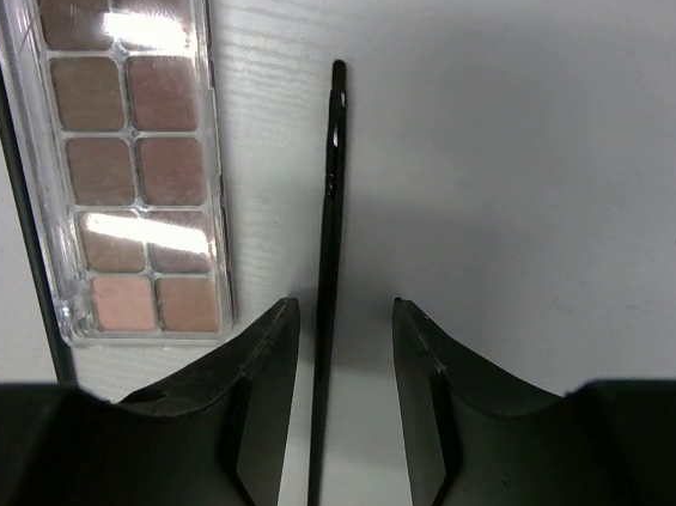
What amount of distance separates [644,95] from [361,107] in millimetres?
77

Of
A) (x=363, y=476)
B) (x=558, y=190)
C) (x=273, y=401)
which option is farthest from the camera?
(x=363, y=476)

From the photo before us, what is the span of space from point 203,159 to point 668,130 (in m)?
0.130

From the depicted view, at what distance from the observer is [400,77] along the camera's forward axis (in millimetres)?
125

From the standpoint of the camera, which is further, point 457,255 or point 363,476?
point 363,476

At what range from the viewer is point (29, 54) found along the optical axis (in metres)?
0.126

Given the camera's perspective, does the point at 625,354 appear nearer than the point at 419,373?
No

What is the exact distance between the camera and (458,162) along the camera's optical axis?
133 millimetres

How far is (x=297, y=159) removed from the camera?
0.440 ft

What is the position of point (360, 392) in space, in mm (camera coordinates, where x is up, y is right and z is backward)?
(-47, 8, -161)

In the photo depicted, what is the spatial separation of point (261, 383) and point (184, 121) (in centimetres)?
7.8

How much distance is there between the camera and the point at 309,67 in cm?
12.5

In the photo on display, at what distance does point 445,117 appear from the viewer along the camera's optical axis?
0.422ft

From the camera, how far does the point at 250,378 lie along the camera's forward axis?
8.4 centimetres

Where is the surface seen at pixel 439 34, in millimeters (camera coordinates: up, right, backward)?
(57, 27, -121)

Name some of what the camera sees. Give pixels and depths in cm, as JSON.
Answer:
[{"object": "pink-brown palette", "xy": [127, 147], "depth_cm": 13.3}, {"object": "thin black brush", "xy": [324, 315], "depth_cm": 15.0}]

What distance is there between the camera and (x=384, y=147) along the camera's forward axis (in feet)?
0.433

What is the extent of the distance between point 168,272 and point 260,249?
0.030 metres
